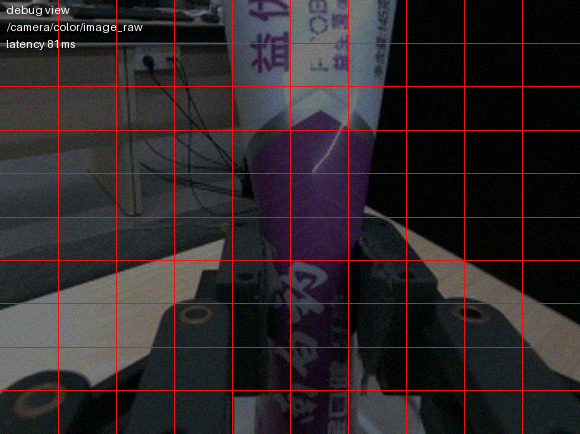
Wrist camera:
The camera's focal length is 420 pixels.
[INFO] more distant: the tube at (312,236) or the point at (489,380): tube at (312,236)
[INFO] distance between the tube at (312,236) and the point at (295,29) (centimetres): 4.2
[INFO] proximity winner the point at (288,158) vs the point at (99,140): point at (288,158)
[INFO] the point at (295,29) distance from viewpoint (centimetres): 8.4
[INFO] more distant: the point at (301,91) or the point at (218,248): point at (218,248)
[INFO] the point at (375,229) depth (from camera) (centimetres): 9.9
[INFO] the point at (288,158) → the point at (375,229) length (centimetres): 2.7
